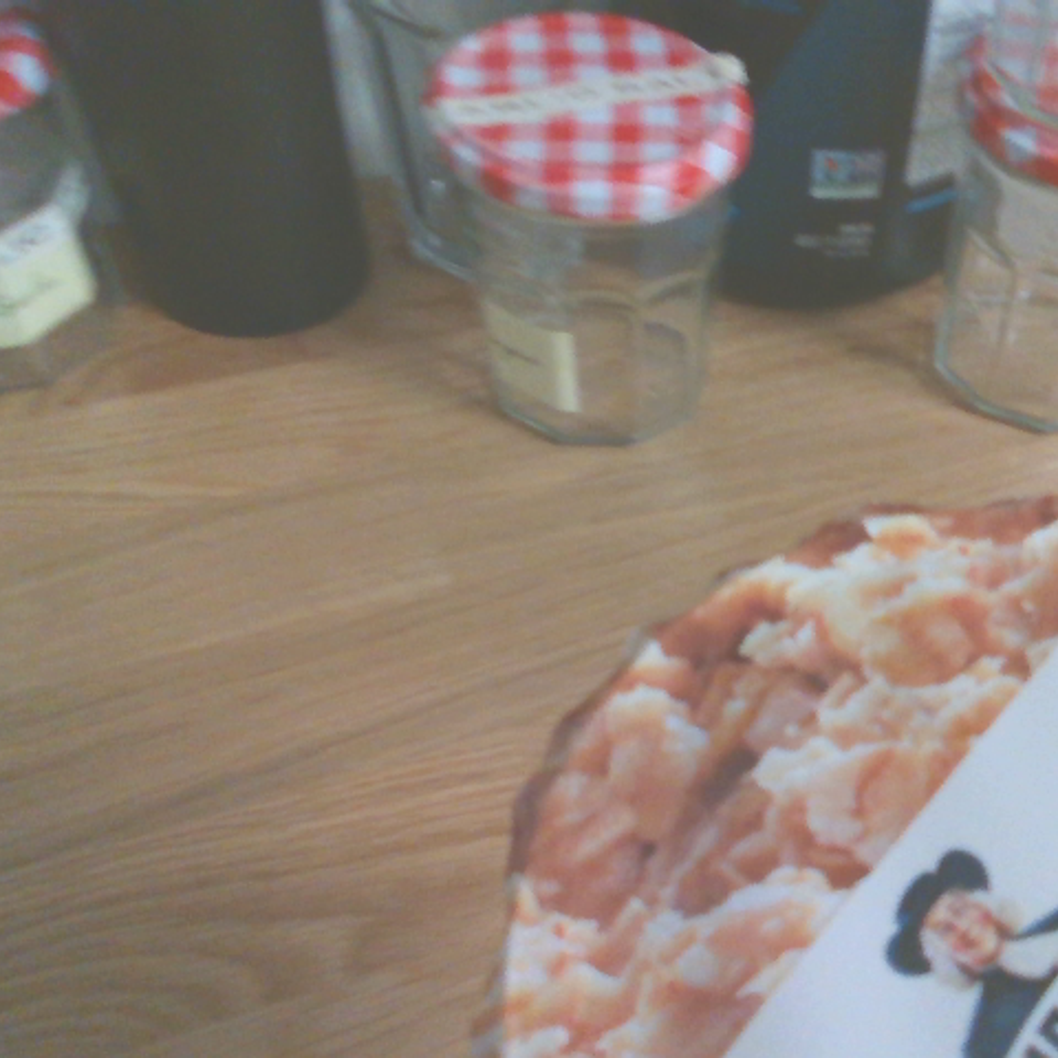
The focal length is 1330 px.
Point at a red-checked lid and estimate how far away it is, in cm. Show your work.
Position in the image: (576, 115)
Endpoints: (428, 104), (751, 129)
Span in the image = sqrt((751 - 428)^2 + (129 - 104)^2) = 324 px
True span ≈ 8.7 cm
Distance = focal length * true span / span in the image = 1330 * 8.7 / 324 = 35.7 cm
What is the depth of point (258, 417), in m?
0.416
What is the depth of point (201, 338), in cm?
44.0
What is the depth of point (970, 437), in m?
0.432
